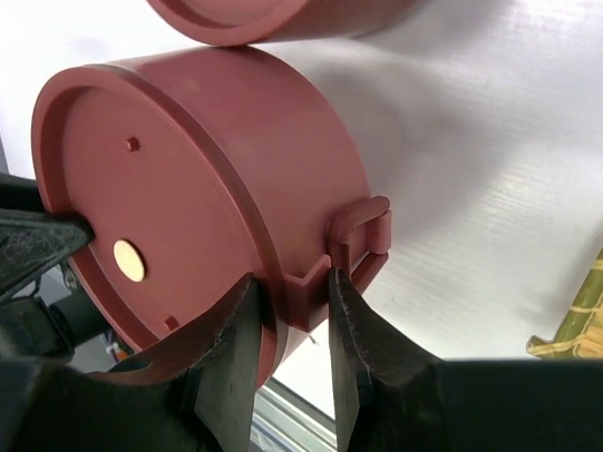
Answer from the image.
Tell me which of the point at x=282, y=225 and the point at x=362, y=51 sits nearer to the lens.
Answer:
point at x=282, y=225
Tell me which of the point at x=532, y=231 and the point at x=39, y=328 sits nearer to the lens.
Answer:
point at x=532, y=231
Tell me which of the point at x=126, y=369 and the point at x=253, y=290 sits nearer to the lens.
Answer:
point at x=126, y=369
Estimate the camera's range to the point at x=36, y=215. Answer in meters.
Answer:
0.22
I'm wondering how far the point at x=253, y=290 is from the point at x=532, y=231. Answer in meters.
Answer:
0.16
